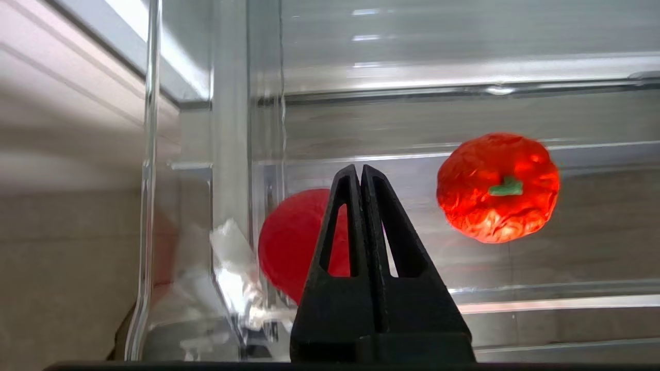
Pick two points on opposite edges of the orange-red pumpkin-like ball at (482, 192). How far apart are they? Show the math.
True size ≈ 7.2 cm
Edges: (441, 206), (556, 168)
Size in pixels = √((556 - 441)² + (206 - 168)²) = 121 px
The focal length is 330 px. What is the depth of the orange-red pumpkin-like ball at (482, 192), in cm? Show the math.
Distance = focal length · true size / size in pixels = 330 · 7.2 / 121 = 19.6 cm
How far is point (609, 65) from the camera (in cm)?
30.7
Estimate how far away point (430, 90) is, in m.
0.342
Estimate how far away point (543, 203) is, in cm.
19.9
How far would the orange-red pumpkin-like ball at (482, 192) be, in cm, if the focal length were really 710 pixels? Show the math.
Distance = focal length · true size / size in pixels = 710 · 7.2 / 121 = 42.2 cm
